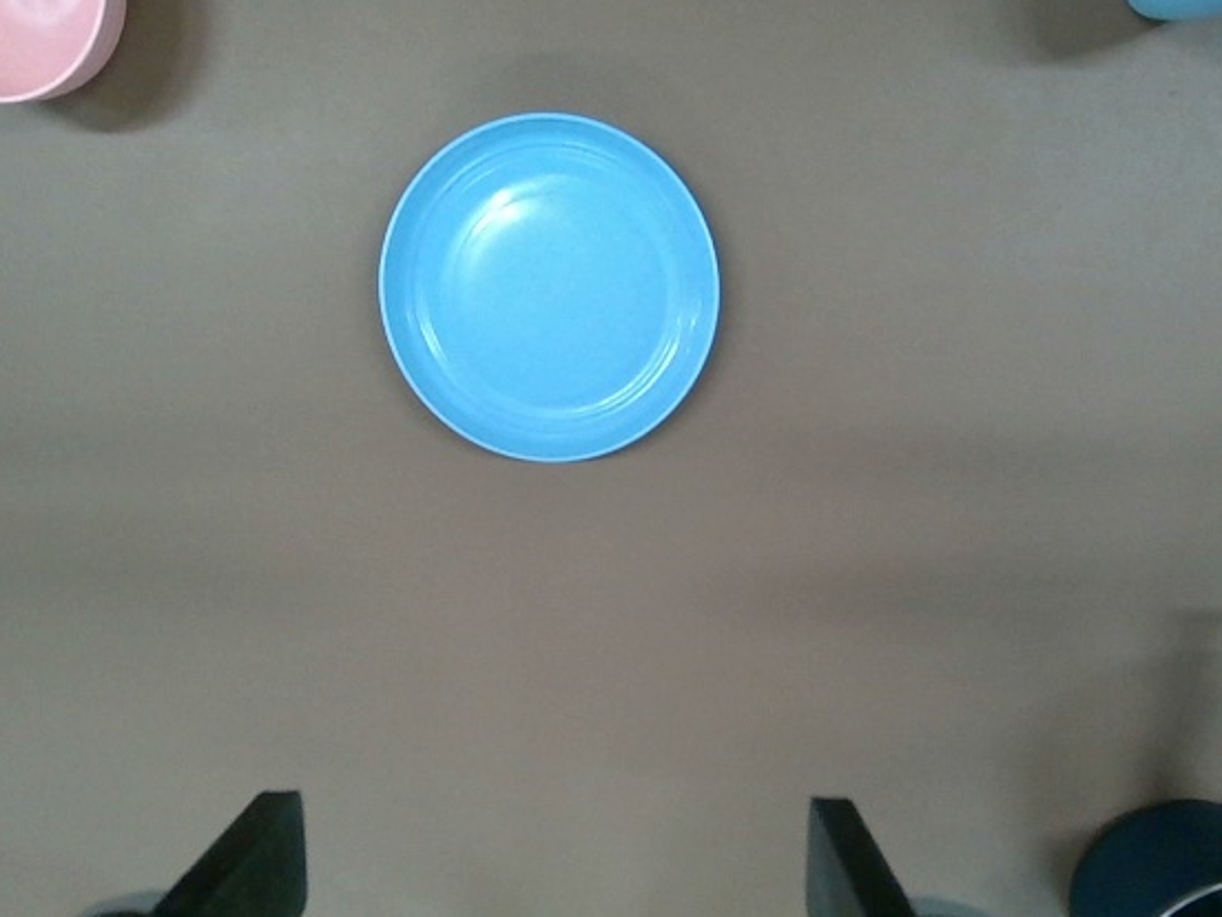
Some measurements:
The estimated width of the blue plate is 19.9 cm.
The distance between the camera and the blue plate comes out to 51.1 cm.
